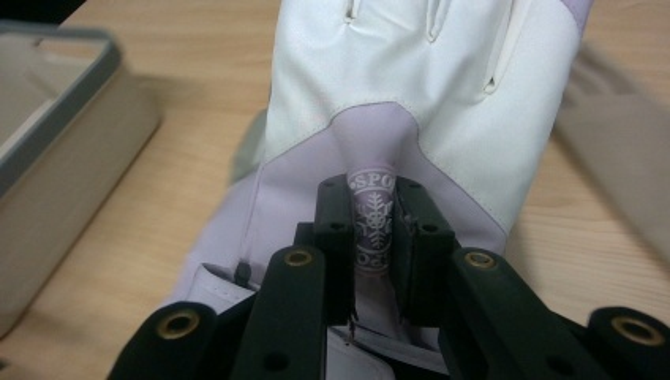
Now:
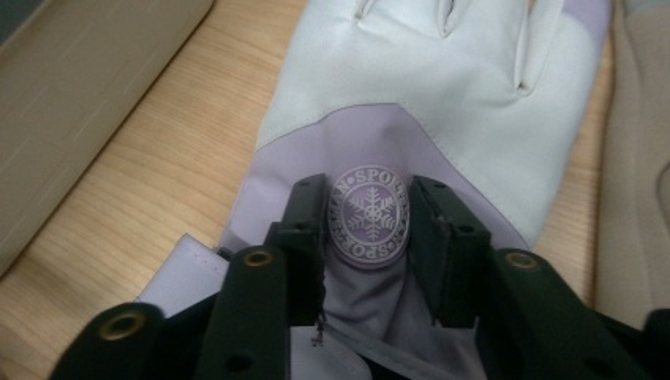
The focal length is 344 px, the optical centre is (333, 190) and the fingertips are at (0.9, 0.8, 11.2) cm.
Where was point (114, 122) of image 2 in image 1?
[91, 210]
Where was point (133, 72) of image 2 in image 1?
[107, 173]
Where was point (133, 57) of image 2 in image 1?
[107, 164]
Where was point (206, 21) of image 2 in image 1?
[155, 135]
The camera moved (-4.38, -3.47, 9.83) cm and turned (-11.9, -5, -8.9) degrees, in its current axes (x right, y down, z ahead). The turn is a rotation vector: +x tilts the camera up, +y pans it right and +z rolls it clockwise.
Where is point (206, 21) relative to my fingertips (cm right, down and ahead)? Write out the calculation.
Same point in image 1: (155, 135)
Lens distortion: small, but there's too little parallax to triangulate reliably
Estimated depth ≈ 23.1 cm
Right of the camera ≈ -8.6 cm
Down from the camera ≈ -11.5 cm
From the fingertips = (right, down, depth) - fingertips = (-8.6, -11.5, 23.1) - (0.9, 0.8, 11.2) = (-9.5, -12.3, 11.9) cm
Between the fingers? no
